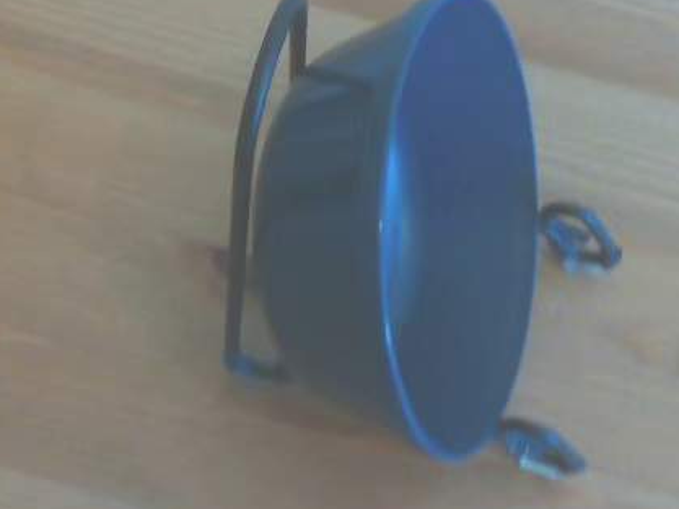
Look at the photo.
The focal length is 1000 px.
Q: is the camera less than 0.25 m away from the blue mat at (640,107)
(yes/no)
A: Blue mat not found.
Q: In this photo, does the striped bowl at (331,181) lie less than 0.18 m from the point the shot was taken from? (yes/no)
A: Not in frame.
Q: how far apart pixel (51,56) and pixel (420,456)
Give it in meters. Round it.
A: 0.20
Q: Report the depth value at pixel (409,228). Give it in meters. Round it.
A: 0.36
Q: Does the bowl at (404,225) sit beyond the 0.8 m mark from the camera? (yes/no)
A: No.
